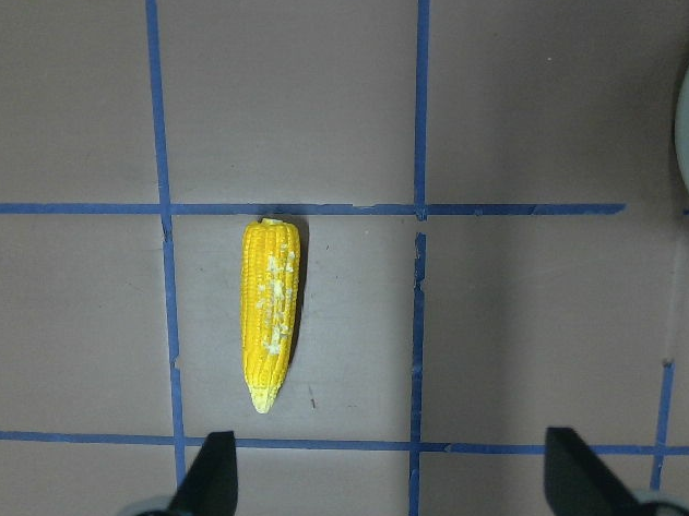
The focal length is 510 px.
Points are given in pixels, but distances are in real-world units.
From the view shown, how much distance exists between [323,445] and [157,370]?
18.4 cm

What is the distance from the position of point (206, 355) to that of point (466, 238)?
0.278 metres

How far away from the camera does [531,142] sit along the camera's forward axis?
449 mm

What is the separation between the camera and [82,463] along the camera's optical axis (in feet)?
1.748

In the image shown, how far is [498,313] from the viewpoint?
480mm

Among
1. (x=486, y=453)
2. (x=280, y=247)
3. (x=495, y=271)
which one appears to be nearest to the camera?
(x=280, y=247)

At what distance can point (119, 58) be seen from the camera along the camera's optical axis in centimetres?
45.5

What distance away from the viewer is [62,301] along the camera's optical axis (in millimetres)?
501

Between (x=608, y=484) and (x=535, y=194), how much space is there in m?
0.380

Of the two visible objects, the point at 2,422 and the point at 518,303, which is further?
the point at 2,422

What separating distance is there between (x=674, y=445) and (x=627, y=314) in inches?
5.78

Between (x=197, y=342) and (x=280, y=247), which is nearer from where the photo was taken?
(x=280, y=247)

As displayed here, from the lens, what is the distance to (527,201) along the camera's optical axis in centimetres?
45.9

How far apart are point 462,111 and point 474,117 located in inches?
0.46

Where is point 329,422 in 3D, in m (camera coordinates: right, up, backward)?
(-0.015, -0.166, -0.510)

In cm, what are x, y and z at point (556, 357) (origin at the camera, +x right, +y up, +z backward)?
(20.4, -9.6, -48.4)

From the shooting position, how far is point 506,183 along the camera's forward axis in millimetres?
457

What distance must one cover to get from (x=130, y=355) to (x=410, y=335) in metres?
0.279

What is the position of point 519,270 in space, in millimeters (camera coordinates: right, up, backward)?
(163, -11, -471)

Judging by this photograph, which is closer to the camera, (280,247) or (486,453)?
(280,247)

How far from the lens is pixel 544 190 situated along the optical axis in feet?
1.497

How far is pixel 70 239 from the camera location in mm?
489

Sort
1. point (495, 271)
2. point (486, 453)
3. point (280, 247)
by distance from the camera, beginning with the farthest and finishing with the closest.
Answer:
point (486, 453) > point (495, 271) > point (280, 247)
